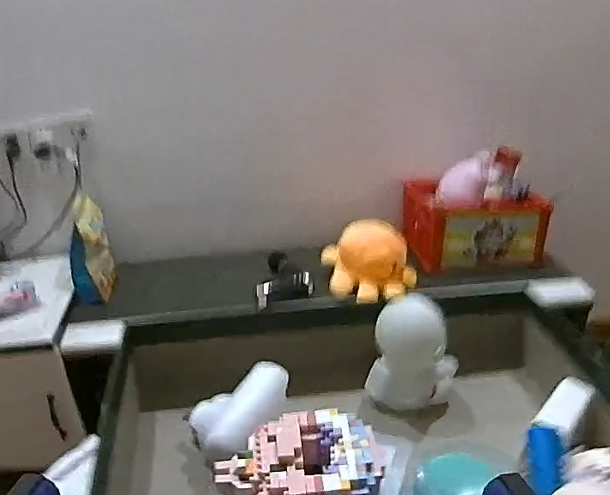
From the camera's viewpoint, the closer of the surface at (129,234) and the surface at (51,455) is the surface at (51,455).
From the camera's viewpoint, the closer of the surface at (577,398) and the surface at (527,22) is the surface at (577,398).
Along the camera's viewing axis, the surface at (60,85) is 109.4 centimeters out.
The surface at (527,22) and the surface at (168,278) sit about 112.2 centimeters from each other.
